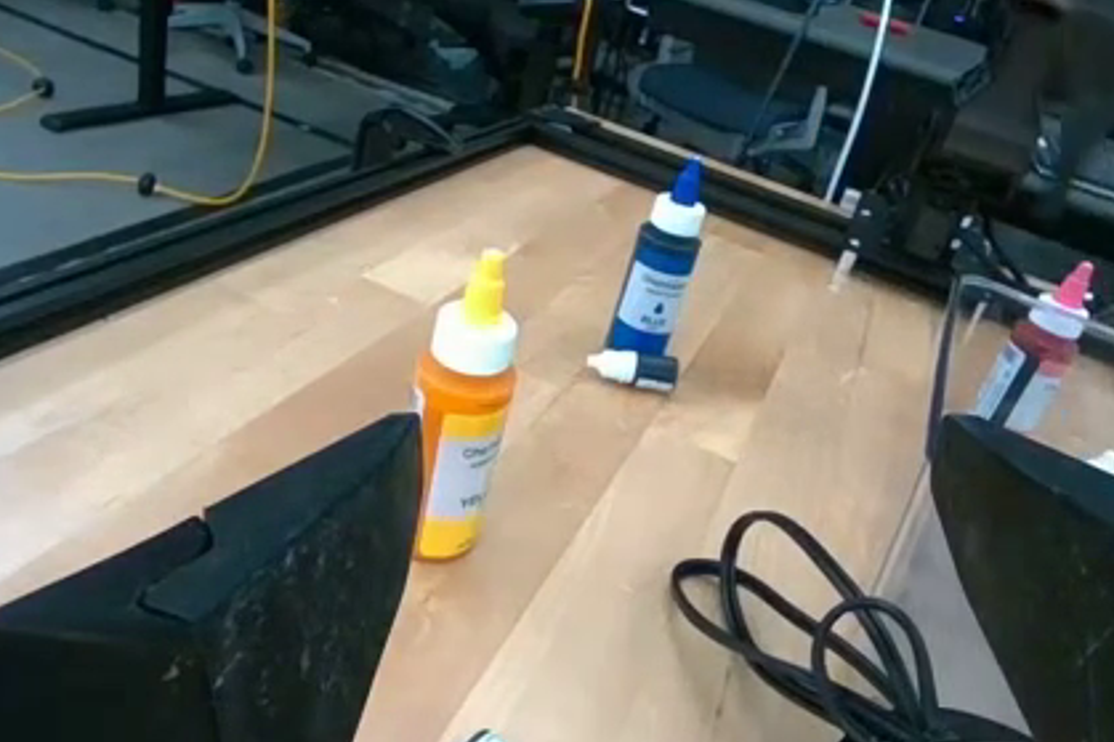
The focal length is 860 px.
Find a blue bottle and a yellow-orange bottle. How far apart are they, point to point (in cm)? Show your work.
Blue bottle: at (668, 238), depth ~ 44.9 cm
Yellow-orange bottle: at (469, 376), depth ~ 29.1 cm
Gap across the image ~ 10.2 cm
Depth gap = 44.9 - 29.1 = 15.8 cm
Total distance = sqrt(gap across the image**2 + depth gap**2) = sqrt(10.2**2 + 15.8**2) = 18.8 cm
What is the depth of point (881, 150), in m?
1.015
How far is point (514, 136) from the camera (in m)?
0.798
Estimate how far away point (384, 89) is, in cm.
374.6
